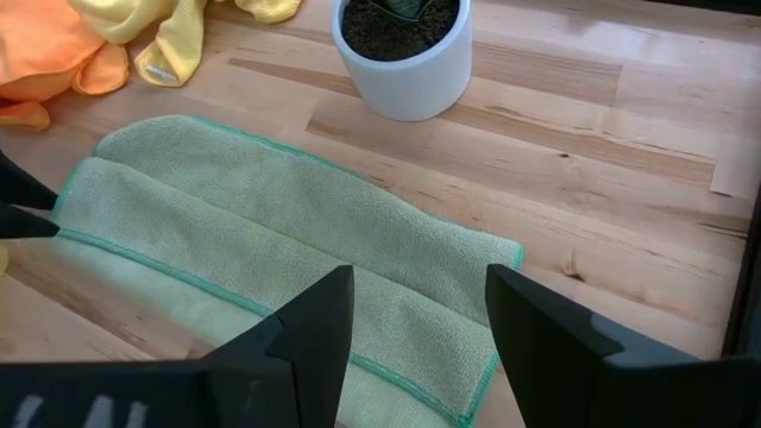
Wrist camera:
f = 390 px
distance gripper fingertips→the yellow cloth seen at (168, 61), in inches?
15.3 inches
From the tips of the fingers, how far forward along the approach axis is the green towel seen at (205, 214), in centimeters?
22.4 centimeters
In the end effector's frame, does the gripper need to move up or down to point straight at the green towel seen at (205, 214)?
down
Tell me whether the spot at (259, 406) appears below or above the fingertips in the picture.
below
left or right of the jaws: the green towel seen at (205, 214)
left
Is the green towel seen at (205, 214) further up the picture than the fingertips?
yes
